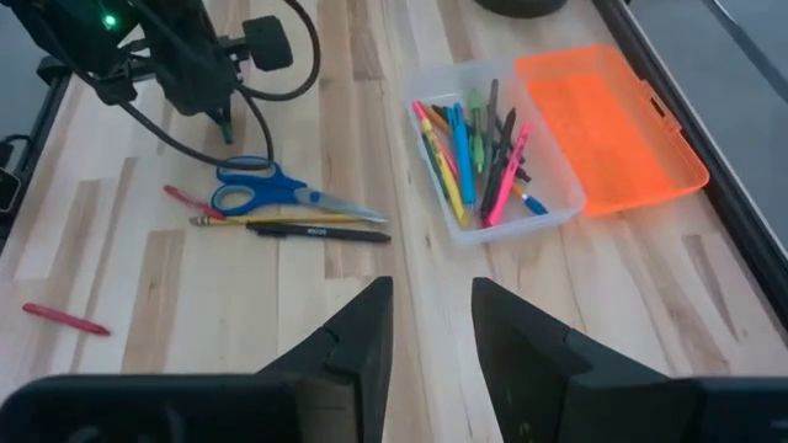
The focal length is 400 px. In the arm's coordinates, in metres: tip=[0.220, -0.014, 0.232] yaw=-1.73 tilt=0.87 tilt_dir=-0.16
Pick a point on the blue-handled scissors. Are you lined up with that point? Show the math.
Blue-handled scissors: pixel (269, 188)
Going straight down, the gripper lands at: (407, 397)
Error right in the image ≈ -0.142 m
Error up in the image ≈ 0.200 m
Image right, in the arm's axes = (cos(yaw), sin(yaw)) = (cos(-1.73), sin(-1.73)) = (-0.159, -0.987)
Image up, in the arm's axes = (-sin(yaw), cos(yaw)) = (0.987, -0.159)
Move = error right × image right + error up × image up = -0.142 × (-0.159, -0.987) + 0.200 × (0.987, -0.159) = (0.220, 0.108) m
Goal = tip + move = (0.220, -0.014) + (0.220, 0.108) = (0.440, 0.094) m
Distance to move = √(0.220² + 0.108²) = 0.245 m
Lined up (within 0.02 m)? 0.245 ≥ 0.02, so no
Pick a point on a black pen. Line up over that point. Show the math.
Black pen: pixel (269, 229)
Going straight down, the gripper lands at: (407, 397)
Error right in the image ≈ -0.135 m
Error up in the image ≈ 0.153 m
Image right, in the arm's axes = (cos(yaw), sin(yaw)) = (cos(-1.73), sin(-1.73)) = (-0.159, -0.987)
Image up, in the arm's axes = (-sin(yaw), cos(yaw)) = (0.987, -0.159)
Move = error right × image right + error up × image up = -0.135 × (-0.159, -0.987) + 0.153 × (0.987, -0.159) = (0.172, 0.109) m
Goal = tip + move = (0.220, -0.014) + (0.172, 0.109) = (0.392, 0.095) m
Distance to move = √(0.172² + 0.109²) = 0.204 m
Lined up before moving (within 0.02 m)? 0.204 ≥ 0.02, so no
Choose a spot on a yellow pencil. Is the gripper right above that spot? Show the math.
Yellow pencil: pixel (450, 182)
Going straight down, the gripper lands at: (407, 397)
Error right in the image ≈ 0.046 m
Error up in the image ≈ 0.201 m
Image right, in the arm's axes = (cos(yaw), sin(yaw)) = (cos(-1.73), sin(-1.73)) = (-0.159, -0.987)
Image up, in the arm's axes = (-sin(yaw), cos(yaw)) = (0.987, -0.159)
Move = error right × image right + error up × image up = 0.046 × (-0.159, -0.987) + 0.201 × (0.987, -0.159) = (0.191, -0.077) m
Goal = tip + move = (0.220, -0.014) + (0.191, -0.077) = (0.411, -0.091) m
Distance to move = √(0.191² + (-0.077)²) = 0.206 m
Lined up (within 0.02 m)? 0.206 ≥ 0.02, so no
